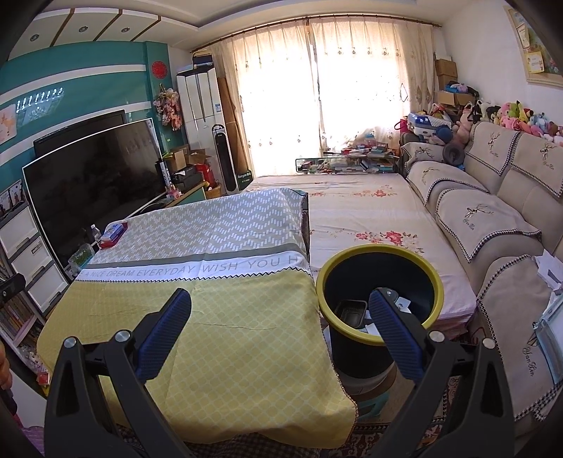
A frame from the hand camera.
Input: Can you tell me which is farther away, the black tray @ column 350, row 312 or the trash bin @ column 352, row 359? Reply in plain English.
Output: The black tray, it's more distant.
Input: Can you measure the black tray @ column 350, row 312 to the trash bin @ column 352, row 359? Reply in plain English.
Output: roughly 0.11 metres
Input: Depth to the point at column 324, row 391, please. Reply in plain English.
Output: 0.18 metres or so.
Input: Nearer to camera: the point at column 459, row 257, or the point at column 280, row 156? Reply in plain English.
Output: The point at column 459, row 257 sits closer.
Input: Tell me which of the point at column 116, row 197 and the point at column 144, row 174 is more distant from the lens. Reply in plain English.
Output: The point at column 144, row 174 lies farther out.
